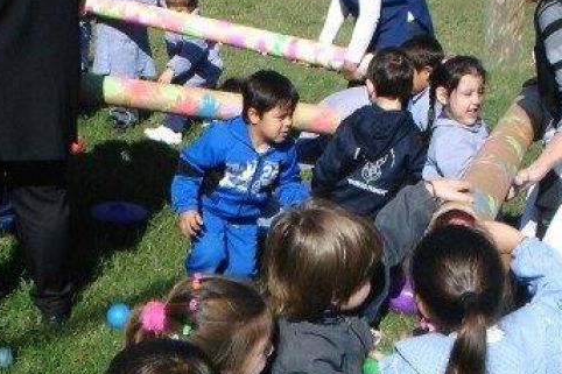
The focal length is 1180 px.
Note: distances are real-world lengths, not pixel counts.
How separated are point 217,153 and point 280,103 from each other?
408mm

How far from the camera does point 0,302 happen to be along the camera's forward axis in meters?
5.52

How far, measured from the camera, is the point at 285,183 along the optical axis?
227 inches

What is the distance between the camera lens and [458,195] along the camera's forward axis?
11.6 feet

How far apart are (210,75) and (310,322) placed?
5.48m

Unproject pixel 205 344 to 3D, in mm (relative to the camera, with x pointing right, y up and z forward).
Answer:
(-217, -454, 3415)

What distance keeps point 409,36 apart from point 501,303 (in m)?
3.21

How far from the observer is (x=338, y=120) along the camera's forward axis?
18.8ft

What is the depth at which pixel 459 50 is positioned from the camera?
11.8 meters

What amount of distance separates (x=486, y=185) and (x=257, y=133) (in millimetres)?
2047

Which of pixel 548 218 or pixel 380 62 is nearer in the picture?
pixel 548 218

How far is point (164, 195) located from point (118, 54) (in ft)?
5.97

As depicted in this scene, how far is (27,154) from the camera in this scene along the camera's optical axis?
15.5 feet

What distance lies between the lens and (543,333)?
3.23 metres

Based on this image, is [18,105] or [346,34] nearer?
[18,105]

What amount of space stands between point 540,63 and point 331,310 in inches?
46.7

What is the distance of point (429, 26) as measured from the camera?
20.7 ft

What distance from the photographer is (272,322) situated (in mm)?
3560

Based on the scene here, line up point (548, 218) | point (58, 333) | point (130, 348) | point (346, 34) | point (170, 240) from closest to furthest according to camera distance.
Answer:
point (130, 348)
point (548, 218)
point (58, 333)
point (170, 240)
point (346, 34)

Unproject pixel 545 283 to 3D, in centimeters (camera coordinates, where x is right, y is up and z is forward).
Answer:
(74, -27, 337)

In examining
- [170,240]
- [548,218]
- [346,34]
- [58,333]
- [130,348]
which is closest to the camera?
[130,348]

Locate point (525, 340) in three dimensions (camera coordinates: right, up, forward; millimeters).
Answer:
(645, -407, 3185)
